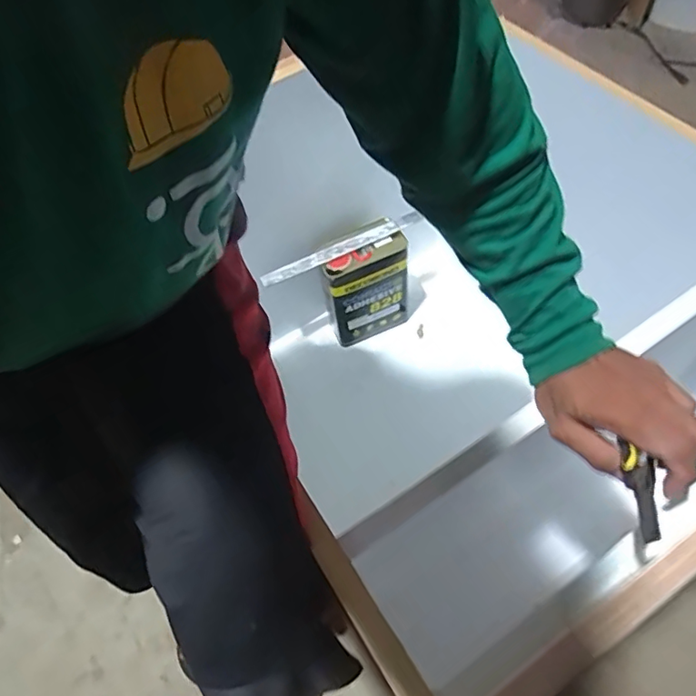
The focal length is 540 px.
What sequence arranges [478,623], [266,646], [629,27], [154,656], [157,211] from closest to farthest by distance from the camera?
[157,211], [266,646], [478,623], [154,656], [629,27]

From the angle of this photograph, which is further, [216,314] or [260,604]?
[216,314]

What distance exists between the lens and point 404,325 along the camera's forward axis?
4.022 ft

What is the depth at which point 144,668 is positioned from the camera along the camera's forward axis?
1.049 meters

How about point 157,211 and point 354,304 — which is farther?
point 354,304

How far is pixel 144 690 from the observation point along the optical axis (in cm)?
103.7

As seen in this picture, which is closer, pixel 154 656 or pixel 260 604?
pixel 260 604

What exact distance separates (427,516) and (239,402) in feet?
2.303

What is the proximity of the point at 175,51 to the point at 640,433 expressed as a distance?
36.8 centimetres

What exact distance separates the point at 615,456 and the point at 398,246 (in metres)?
0.681

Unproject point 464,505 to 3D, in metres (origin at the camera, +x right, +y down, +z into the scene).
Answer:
(0.216, 0.291, 0.993)

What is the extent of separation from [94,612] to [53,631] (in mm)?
92

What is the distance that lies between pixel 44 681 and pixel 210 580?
3.195ft

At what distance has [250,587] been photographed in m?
0.383

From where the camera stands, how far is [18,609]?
1135 mm

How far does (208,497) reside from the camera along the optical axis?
15.68 inches

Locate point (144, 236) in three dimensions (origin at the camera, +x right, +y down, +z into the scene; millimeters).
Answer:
(-107, -59, 284)

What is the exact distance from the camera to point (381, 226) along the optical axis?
3.400ft

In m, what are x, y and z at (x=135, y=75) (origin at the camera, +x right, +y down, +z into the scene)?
(-0.088, -0.113, 0.223)

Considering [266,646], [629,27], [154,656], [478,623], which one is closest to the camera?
[266,646]

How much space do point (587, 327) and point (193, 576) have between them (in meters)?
0.360

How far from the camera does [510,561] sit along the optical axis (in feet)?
3.081

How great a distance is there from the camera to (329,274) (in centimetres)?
99.7
